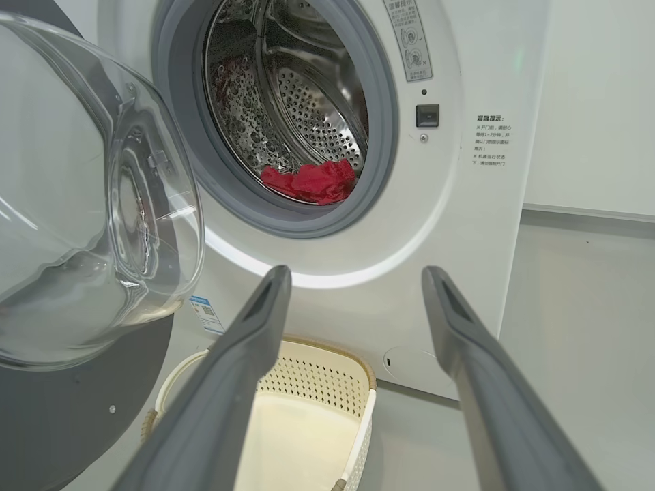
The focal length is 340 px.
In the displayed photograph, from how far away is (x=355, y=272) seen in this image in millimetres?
456

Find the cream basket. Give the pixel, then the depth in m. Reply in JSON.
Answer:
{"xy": [316, 374], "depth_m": 0.524}

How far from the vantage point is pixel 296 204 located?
1.726ft

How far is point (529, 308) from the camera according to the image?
0.670 meters

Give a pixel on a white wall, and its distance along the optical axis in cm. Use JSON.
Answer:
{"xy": [643, 102], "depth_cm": 65.0}

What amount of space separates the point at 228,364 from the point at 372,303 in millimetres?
396

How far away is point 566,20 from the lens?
2.116 feet

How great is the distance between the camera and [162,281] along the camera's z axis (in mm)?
308

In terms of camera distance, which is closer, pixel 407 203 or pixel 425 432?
pixel 407 203

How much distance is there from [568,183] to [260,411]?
86.2 centimetres

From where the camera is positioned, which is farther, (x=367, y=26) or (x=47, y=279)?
(x=367, y=26)

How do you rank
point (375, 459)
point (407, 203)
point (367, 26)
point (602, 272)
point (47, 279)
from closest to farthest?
point (47, 279)
point (367, 26)
point (407, 203)
point (375, 459)
point (602, 272)

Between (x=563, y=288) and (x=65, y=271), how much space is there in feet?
2.774

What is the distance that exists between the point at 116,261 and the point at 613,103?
921mm

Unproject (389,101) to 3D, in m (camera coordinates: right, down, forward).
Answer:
(0.059, -0.136, 0.324)

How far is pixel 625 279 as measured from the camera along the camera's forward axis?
688mm

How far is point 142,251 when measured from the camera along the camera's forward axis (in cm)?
30.1

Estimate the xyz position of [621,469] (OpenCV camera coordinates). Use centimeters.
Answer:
(39.5, 30.0, 39.2)

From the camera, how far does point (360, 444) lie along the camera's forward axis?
0.360 m
